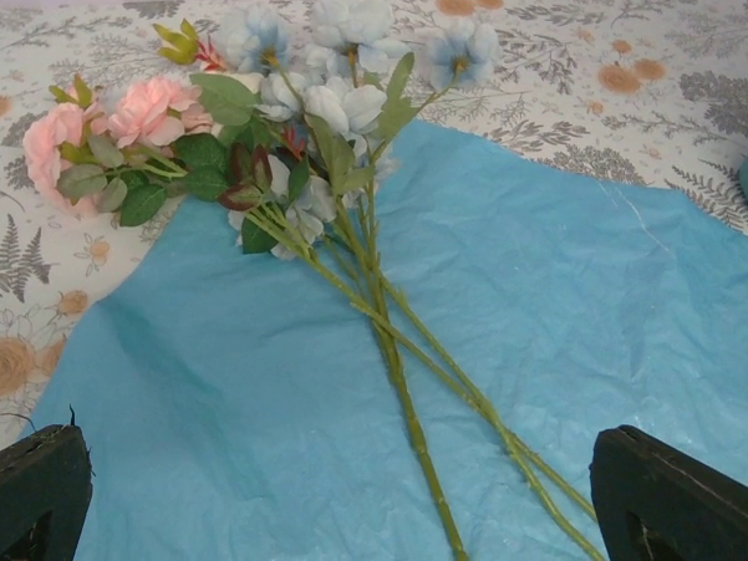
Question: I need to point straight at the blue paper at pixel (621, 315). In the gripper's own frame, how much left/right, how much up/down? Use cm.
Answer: right: 19.7 / down: 12.1

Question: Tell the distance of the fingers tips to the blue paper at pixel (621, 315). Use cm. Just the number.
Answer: 34.3

